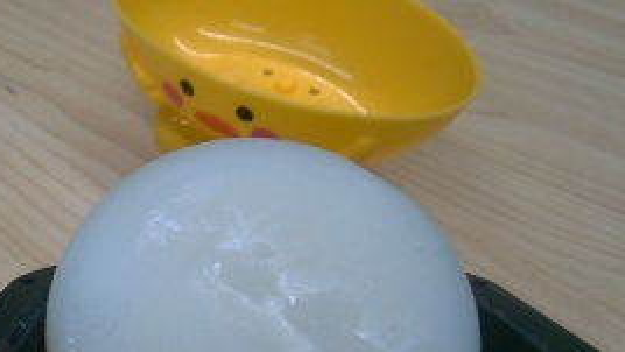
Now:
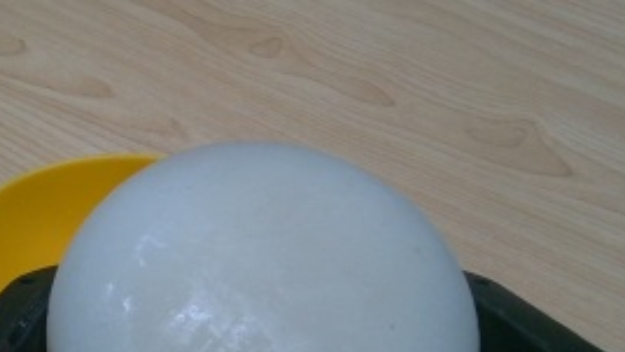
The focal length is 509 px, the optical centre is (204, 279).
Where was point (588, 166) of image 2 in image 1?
[524, 29]
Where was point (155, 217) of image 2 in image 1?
moved
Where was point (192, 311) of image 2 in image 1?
moved
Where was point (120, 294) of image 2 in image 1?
moved
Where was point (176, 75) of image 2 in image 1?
out of view
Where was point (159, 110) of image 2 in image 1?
out of view
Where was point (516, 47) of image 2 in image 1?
out of view
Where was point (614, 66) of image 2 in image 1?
out of view
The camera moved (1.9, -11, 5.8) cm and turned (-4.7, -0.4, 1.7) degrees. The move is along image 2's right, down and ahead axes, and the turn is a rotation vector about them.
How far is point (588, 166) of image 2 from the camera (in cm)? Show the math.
In image 1: (524, 29)
Lens distortion: small
Corrected for the turn = (524, 29) rotated by (4.7, 0.4, -1.7) degrees = (535, -37)
Disparity in y = -37 - 166 = -203 px
Pixels from centre = -37 - 279 = -316 px
Depth = (focal length × move down - pixels from centre × move ahead) / disparity = (509 × (-11) - (-316) × 5.8) / (-203) = (-5599 - (-1832.8)) / (-203) = -3766.2 / (-203) = 18.6 cm
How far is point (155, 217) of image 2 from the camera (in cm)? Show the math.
In image 1: it moved, so can't triangulate
Depth by eye ≈ 7.4 cm
